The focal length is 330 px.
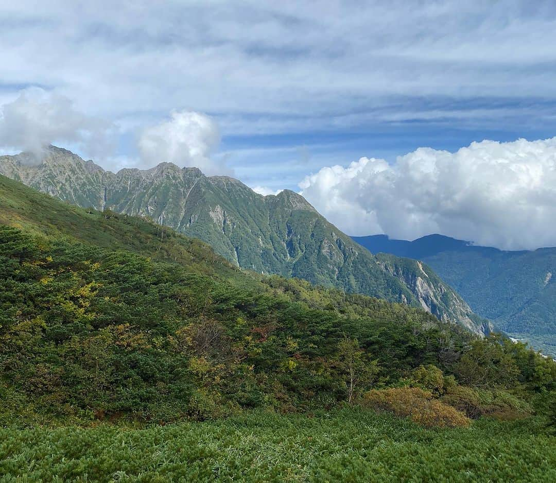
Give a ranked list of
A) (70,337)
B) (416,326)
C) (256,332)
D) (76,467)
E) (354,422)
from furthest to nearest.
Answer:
(416,326), (256,332), (70,337), (354,422), (76,467)

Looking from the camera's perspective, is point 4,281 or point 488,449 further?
point 4,281

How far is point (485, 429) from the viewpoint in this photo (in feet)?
109

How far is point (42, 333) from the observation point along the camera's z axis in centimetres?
3909

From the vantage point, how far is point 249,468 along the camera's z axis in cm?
1634

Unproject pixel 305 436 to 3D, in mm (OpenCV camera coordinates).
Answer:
(2002, 14202, 23906)

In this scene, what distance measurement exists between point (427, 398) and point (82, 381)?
42322 millimetres

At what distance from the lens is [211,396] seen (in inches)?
1615

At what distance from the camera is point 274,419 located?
107 feet

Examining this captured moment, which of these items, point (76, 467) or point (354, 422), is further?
point (354, 422)

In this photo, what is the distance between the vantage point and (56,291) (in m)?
47.7

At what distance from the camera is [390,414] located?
37.1 metres

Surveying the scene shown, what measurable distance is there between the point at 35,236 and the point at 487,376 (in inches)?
3815

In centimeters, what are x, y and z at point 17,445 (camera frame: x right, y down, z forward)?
(-1261, 984, 1590)

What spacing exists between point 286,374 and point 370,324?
33660mm

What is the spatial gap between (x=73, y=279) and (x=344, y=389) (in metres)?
45.6

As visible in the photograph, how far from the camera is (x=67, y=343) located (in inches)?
1526

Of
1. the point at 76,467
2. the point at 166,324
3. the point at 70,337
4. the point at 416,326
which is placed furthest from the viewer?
the point at 416,326

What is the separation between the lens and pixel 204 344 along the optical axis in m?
51.8

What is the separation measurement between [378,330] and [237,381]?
118 ft

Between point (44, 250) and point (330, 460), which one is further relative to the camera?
point (44, 250)

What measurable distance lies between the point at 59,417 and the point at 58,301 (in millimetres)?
21394

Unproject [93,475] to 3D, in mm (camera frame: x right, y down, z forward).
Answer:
(-7975, 10111, 14211)
